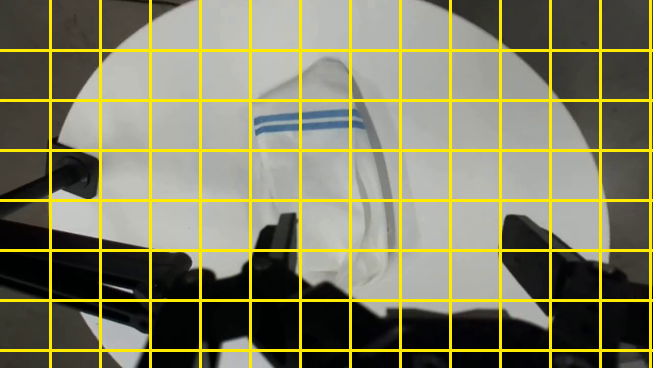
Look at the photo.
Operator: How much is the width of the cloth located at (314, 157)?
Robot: About 17.6 cm.
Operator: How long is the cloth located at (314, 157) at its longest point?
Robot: About 31.0 cm.
